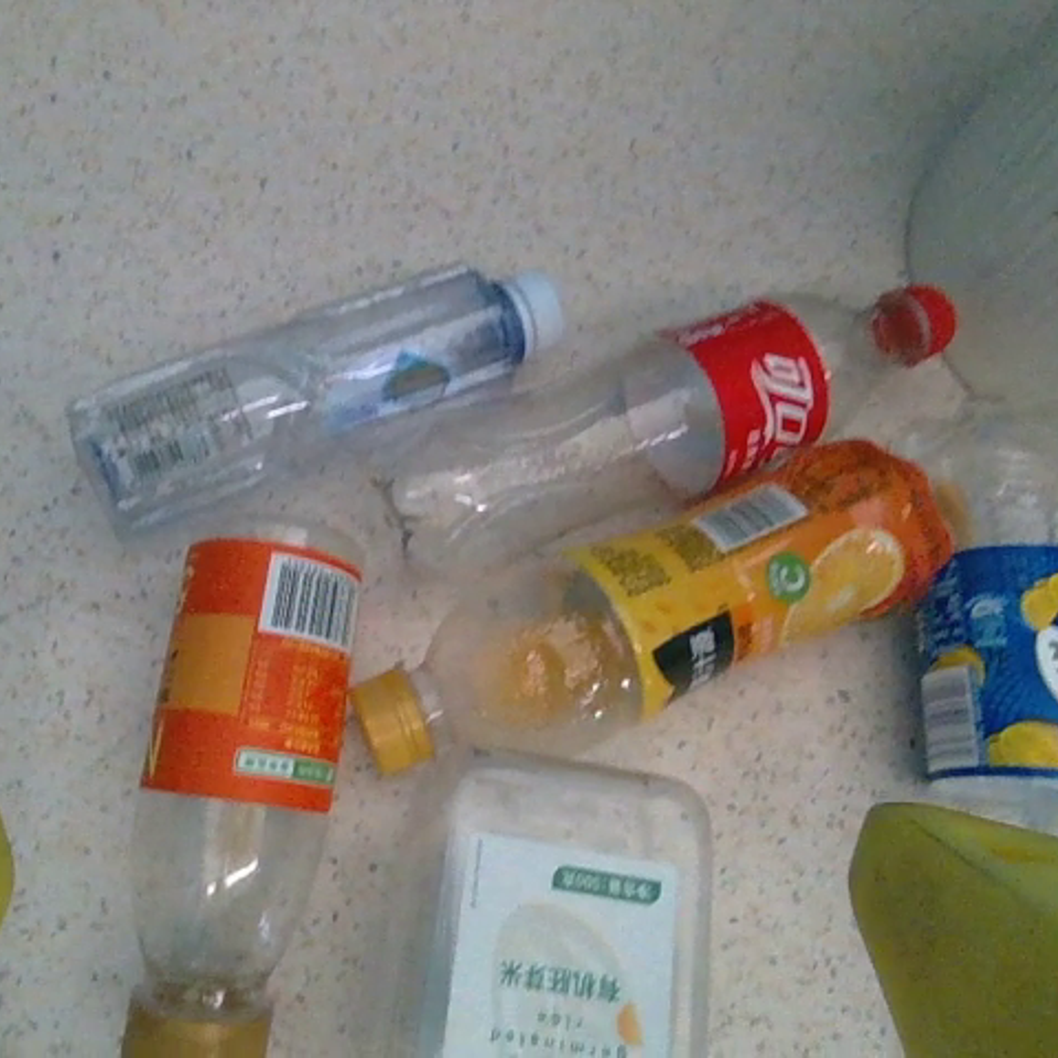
(1) Can u tell how long the orange bottle at (704, 607) is
A rough figure will do.
Solution: 202 mm
(2) What's the distance to the orange bottle at (704, 607) from the camera position? A rough figure will do.
Solution: 263 mm
(3) How wide do my fingers need to spread to hold the orange bottle at (704, 607)? A rough figure will do.
Solution: 51 mm
(4) From where this photo was taken, how far away is the blue-label bottle at (1023, 684)? A rough figure will do.
Solution: 268 mm
(5) What's the range from the camera to the red-label bottle at (748, 397)? A rough figure will do.
Solution: 294 mm
